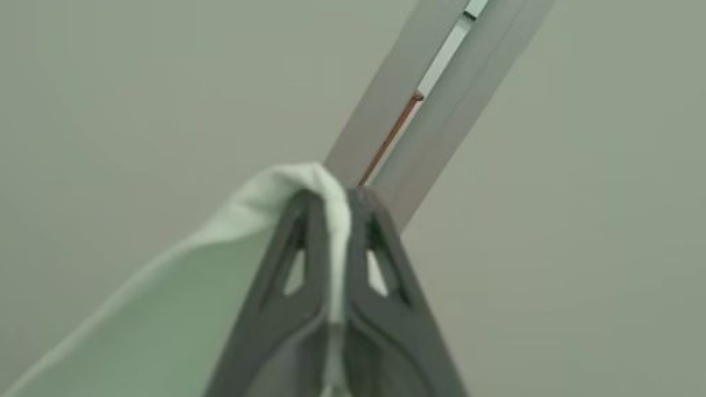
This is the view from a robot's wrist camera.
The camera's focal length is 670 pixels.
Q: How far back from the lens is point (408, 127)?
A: I'd estimate 460 millimetres.
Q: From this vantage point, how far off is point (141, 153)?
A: It's 432 millimetres away.
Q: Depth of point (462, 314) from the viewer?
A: It's about 512 millimetres away.
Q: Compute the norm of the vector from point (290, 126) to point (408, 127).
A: Close to 82 millimetres.
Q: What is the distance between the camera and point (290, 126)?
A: Approximately 445 millimetres.
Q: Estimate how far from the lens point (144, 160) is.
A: Around 434 millimetres.
